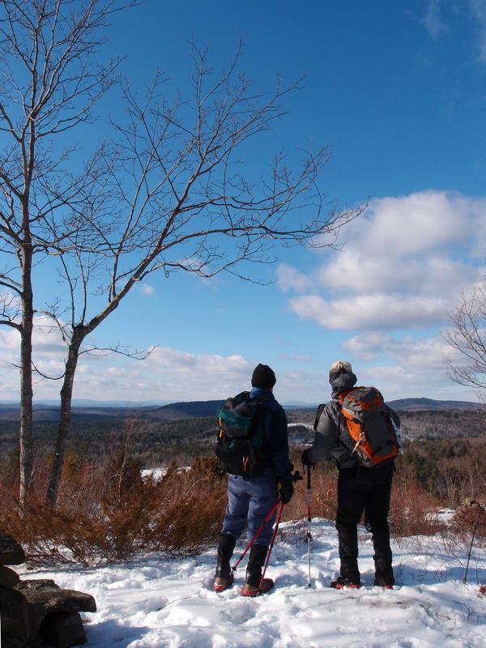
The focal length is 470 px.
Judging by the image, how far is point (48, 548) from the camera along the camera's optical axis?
483cm

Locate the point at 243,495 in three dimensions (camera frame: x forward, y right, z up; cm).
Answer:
(402, 0, -145)

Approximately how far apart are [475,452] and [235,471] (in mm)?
23706

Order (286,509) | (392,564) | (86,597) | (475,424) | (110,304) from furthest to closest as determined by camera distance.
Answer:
(475,424), (286,509), (110,304), (392,564), (86,597)

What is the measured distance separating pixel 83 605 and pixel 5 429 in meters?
76.8

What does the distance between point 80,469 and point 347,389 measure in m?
6.52

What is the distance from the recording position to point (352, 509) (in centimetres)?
394

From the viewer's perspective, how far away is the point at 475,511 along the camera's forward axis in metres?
7.11

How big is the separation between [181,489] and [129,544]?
2.09 meters

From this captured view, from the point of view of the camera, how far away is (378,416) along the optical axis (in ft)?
12.7

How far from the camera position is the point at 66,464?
515 inches

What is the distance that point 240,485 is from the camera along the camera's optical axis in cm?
401

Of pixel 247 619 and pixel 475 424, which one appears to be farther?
pixel 475 424

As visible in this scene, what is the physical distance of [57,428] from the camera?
640cm

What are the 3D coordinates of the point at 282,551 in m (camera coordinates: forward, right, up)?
(5.26, 0.44, -2.52)

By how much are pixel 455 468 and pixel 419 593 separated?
21.1m

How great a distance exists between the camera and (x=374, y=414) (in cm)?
386

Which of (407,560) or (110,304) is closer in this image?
(407,560)

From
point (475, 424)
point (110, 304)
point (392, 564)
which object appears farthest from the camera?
point (475, 424)

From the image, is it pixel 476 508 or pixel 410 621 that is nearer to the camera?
pixel 410 621

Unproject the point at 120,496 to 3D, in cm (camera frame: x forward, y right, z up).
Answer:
(542, -140, -198)

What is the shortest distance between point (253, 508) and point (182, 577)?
1.19 metres

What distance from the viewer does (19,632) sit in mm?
2816
